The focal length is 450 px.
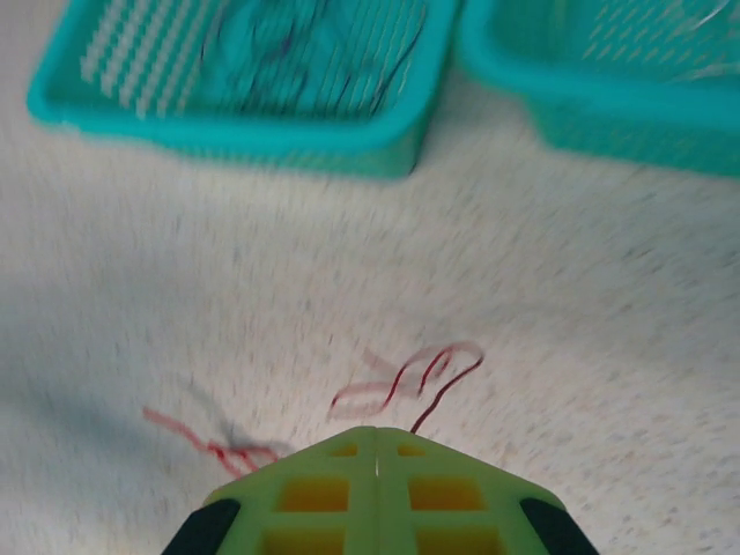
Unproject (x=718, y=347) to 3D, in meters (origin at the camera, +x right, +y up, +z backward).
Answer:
(0.176, -0.033, -0.228)

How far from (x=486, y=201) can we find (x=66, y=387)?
33.2cm

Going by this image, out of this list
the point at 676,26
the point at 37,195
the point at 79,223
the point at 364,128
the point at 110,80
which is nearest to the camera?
the point at 364,128

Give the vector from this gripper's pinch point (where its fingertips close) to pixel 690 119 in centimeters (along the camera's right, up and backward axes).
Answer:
(11.5, 9.4, -7.1)

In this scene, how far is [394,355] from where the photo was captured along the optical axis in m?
0.27

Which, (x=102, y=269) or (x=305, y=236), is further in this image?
(x=102, y=269)

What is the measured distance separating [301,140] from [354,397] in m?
0.15

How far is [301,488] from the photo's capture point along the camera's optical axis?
7.2 cm

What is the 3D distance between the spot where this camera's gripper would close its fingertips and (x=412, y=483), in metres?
0.02

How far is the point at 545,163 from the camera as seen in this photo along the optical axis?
281mm

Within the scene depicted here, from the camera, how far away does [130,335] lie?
1.095ft

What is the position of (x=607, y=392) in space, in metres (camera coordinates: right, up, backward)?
(0.124, -0.058, -0.236)

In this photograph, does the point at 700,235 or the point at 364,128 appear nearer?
the point at 364,128

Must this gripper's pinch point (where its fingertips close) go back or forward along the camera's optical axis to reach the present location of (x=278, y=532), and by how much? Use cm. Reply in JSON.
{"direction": "back", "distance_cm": 3.4}

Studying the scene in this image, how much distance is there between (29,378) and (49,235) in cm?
12.4

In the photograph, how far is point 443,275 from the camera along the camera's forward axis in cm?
27.9

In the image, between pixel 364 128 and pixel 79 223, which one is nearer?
pixel 364 128

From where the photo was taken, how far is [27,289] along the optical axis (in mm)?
378

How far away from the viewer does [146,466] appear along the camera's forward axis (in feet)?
0.98

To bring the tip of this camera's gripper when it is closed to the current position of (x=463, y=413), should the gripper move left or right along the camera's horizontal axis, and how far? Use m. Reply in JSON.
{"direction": "right", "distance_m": 0.050}

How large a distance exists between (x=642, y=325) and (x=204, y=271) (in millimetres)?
285

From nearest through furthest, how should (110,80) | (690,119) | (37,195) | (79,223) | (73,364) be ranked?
(690,119)
(110,80)
(73,364)
(79,223)
(37,195)

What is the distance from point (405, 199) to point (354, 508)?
25.6 centimetres

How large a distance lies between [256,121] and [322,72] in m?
0.16

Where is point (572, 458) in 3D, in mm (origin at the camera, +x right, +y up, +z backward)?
(104, -91, -232)

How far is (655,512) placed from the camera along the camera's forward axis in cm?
21.5

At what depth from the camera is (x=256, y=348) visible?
301 millimetres
